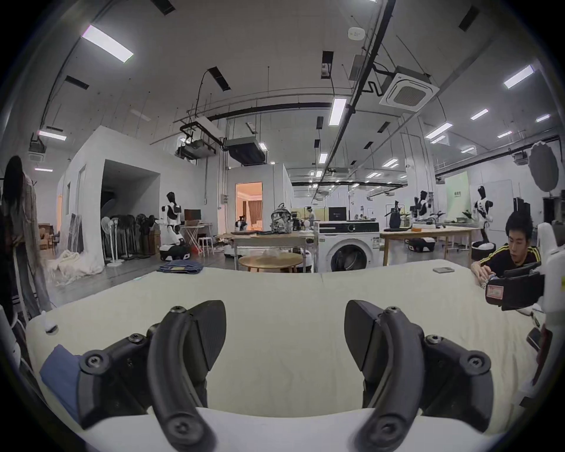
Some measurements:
How do the surface at (401, 144) and the surface at (217, 245) compare, which is closer to the camera? The surface at (217, 245).
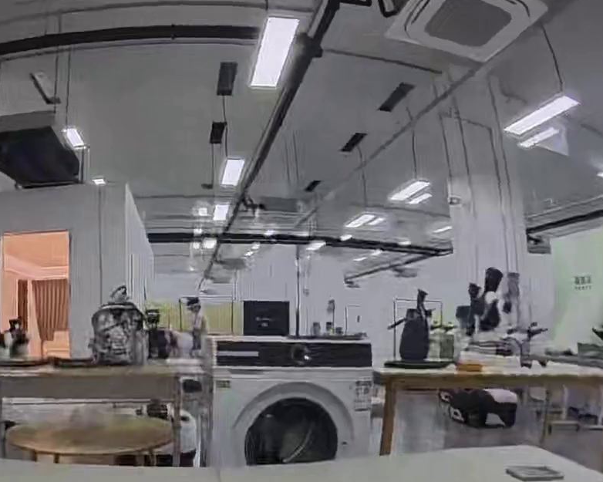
How do the surface at (147, 381) and the surface at (42, 253) compare, which is closer to the camera? The surface at (147, 381).
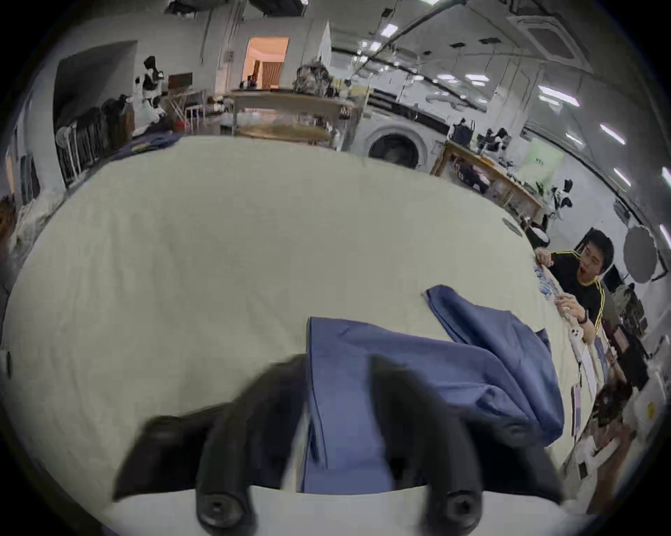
How do the surface at (398, 312) and the surface at (429, 272) compare, which is closer to the camera? The surface at (398, 312).
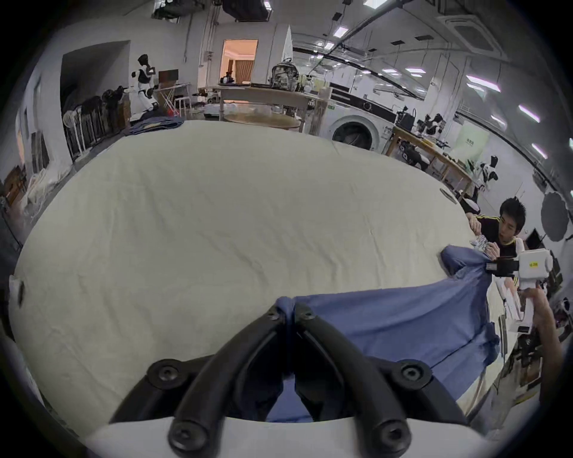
How do the surface at (172, 356) and the surface at (143, 173) compare, which is closer to the camera? The surface at (172, 356).
